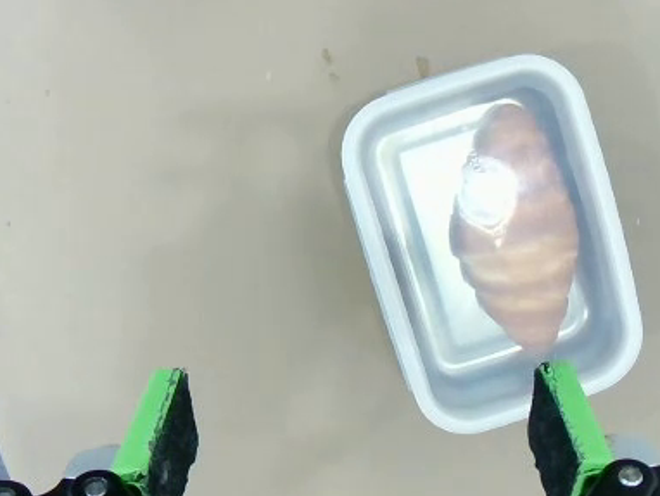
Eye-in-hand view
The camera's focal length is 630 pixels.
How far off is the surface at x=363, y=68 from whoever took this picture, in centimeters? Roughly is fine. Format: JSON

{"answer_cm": 36}

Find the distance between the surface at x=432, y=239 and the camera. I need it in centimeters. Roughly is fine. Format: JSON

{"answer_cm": 37}

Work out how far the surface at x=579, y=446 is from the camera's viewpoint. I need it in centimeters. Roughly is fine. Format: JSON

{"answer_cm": 10}

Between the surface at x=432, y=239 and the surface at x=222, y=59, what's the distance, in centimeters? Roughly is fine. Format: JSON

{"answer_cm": 17}

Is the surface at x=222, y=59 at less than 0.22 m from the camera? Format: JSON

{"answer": false}

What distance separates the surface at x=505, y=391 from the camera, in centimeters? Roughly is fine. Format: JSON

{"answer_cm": 36}

